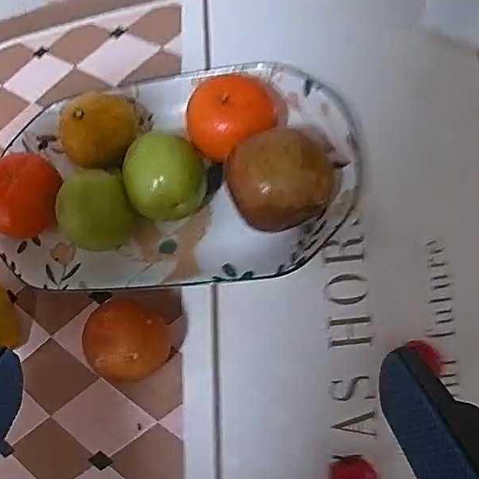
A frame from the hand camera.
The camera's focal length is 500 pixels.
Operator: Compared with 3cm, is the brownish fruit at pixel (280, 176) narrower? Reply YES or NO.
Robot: NO
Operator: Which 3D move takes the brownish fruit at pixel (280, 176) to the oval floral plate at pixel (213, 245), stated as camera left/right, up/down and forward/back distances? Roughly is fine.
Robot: left by 4cm; down by 4cm; forward by 6cm
